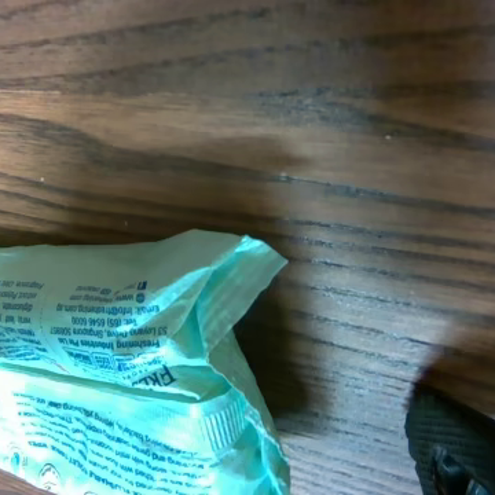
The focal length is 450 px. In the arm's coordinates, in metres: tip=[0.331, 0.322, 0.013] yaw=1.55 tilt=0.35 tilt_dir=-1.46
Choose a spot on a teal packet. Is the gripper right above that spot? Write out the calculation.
Teal packet: at (77, 337)
Going straight down, the gripper lands at: (196, 409)
Offset right in the image ≈ -0.019 m
Offset up in the image ≈ 0.022 m
Image right, in the arm's axes = (cos(yaw), sin(yaw)) = (cos(1.55), sin(1.55)) = (0.021, 1.000)
Image up, in the arm's axes = (-sin(yaw), cos(yaw)) = (-1.000, 0.021)
Move = offset right × image right + offset up × image up = -0.019 × (0.021, 1.000) + 0.022 × (-1.000, 0.021) = (-0.022, -0.019) m
Target = tip + move = (0.331, 0.322) + (-0.022, -0.019) = (0.309, 0.303) m
Length of the move = √((-0.022)² + (-0.019)²) = 0.029 m
Lined up (within 0.02 m)? 0.029 ≥ 0.02, so no
